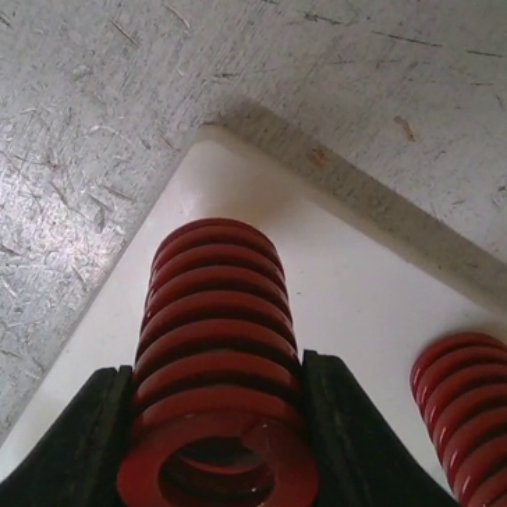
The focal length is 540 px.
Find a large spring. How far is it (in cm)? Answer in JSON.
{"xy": [220, 464], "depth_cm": 8.5}
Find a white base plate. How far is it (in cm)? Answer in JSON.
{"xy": [365, 304], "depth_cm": 16.5}
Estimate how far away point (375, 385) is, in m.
0.177
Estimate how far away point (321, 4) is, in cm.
13.3
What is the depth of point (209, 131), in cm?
14.7
